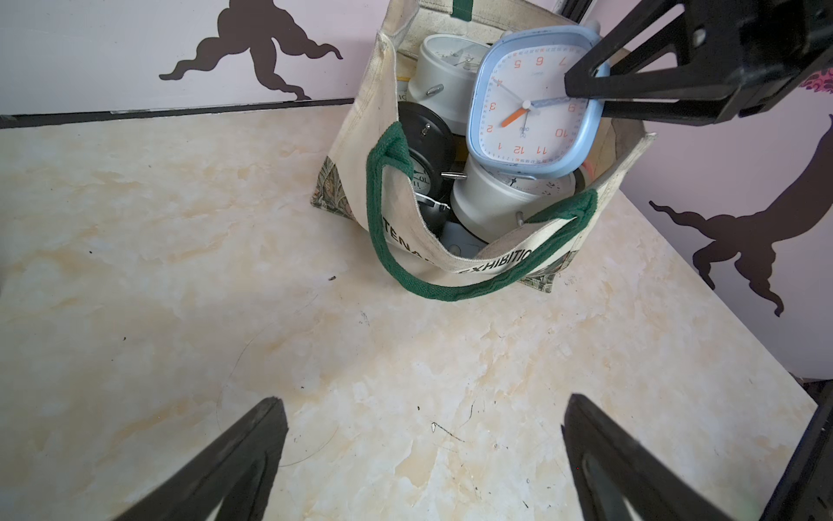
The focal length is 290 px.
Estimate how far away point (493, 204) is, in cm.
27.5
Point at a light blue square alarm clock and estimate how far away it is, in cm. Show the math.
Location: (530, 134)
Edges: (474, 89), (601, 110)
Size in the image = sqrt((601 - 474)**2 + (110 - 89)**2) = 129 px
Real size ~ 9.6 cm
Distance = focal length * real size / size in the image = 290 * 9.6 / 129 = 21.6 cm
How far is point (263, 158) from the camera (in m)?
0.40
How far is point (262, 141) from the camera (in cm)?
41.0
